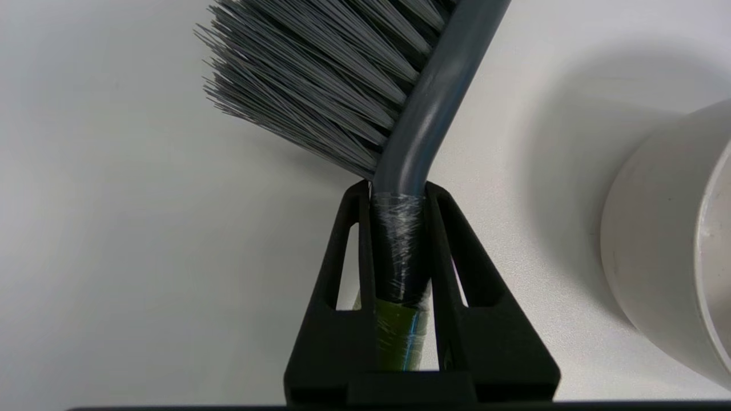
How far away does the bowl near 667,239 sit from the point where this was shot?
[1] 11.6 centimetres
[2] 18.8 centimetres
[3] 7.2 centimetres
[1] 11.6 centimetres
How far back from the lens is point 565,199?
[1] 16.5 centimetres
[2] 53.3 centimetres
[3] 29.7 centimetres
[1] 16.5 centimetres
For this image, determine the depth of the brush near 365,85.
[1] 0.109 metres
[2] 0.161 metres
[1] 0.109 metres
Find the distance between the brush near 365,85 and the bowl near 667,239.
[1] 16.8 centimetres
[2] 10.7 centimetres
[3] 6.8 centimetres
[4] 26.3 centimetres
[2] 10.7 centimetres
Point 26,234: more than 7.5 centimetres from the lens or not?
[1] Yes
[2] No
[1] Yes
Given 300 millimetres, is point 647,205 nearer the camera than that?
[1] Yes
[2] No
[1] Yes
